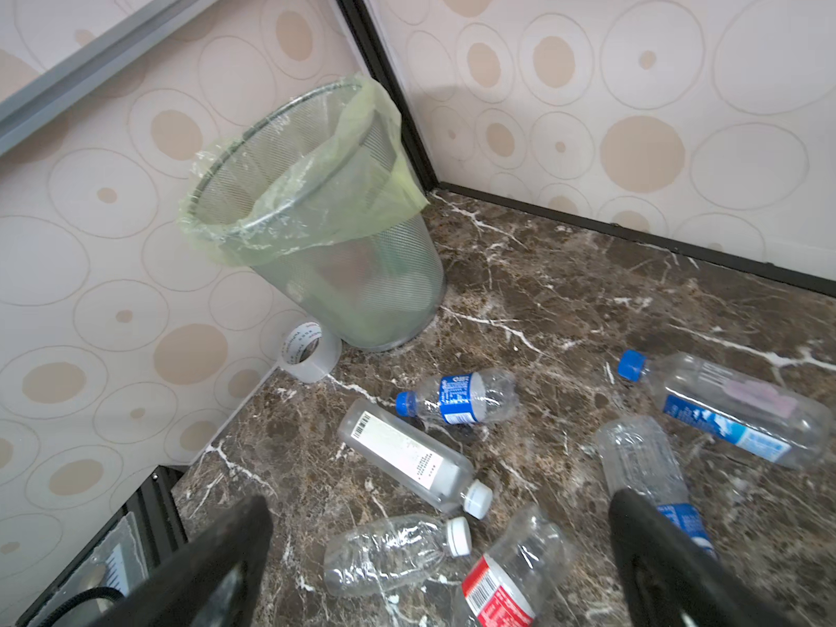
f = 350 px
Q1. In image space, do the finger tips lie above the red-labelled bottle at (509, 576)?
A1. yes

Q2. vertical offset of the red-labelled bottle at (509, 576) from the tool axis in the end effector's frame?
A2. down: 9.6 in

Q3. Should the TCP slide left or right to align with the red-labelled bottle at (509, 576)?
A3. right

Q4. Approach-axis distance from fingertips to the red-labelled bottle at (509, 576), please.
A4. 4.5 in

